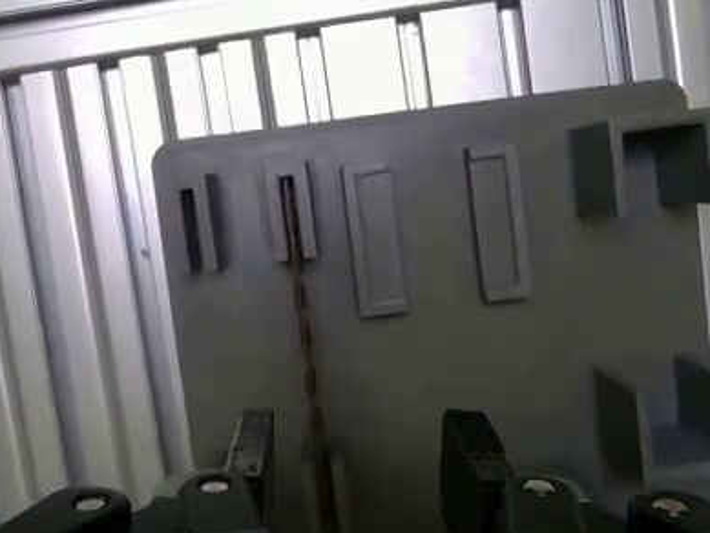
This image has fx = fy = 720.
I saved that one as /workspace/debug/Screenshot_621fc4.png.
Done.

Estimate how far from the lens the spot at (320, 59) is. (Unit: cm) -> 27.9
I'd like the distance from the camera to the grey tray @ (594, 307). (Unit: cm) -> 28.4
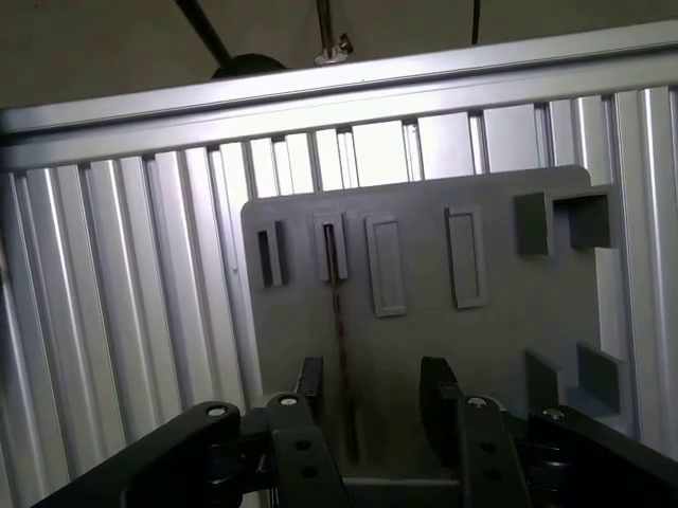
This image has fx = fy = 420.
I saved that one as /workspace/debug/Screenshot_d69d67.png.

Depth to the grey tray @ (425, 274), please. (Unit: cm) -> 24.4
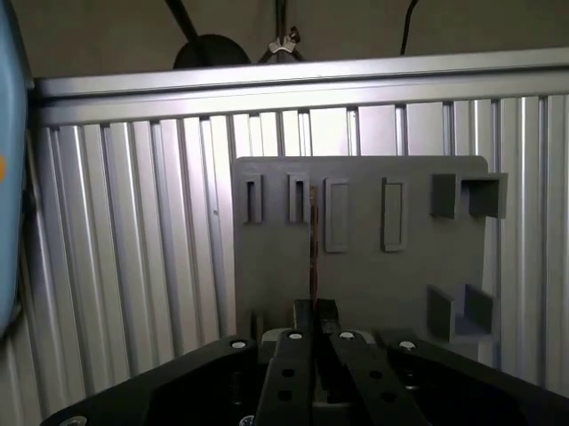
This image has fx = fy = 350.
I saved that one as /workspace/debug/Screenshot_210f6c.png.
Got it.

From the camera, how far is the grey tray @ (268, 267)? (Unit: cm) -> 28.3
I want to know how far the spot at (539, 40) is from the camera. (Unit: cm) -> 101.4
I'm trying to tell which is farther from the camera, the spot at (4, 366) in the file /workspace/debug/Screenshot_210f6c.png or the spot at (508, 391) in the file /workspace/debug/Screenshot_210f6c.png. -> spot at (4, 366) in the file /workspace/debug/Screenshot_210f6c.png
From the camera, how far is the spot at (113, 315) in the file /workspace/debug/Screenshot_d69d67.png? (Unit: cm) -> 25.8
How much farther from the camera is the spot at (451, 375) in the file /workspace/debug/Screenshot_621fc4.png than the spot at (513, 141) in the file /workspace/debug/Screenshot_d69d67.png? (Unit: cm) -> 3.7
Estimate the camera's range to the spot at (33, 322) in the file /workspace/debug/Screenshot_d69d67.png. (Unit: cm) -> 25.8
